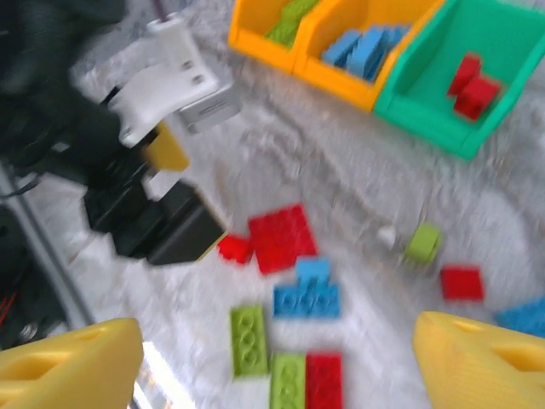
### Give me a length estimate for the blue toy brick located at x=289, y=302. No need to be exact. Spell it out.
Six centimetres.

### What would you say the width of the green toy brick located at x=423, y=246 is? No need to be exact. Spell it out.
Three centimetres.

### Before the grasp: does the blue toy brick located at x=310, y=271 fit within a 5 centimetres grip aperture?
Yes.

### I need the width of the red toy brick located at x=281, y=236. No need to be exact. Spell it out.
Six centimetres.

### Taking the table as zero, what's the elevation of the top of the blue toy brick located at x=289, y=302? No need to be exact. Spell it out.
Two centimetres.

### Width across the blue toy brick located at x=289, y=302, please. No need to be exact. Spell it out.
Three centimetres.

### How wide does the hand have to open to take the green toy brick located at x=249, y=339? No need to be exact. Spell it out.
Three centimetres.

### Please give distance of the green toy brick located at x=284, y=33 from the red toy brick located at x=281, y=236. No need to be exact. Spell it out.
Thirty-three centimetres.

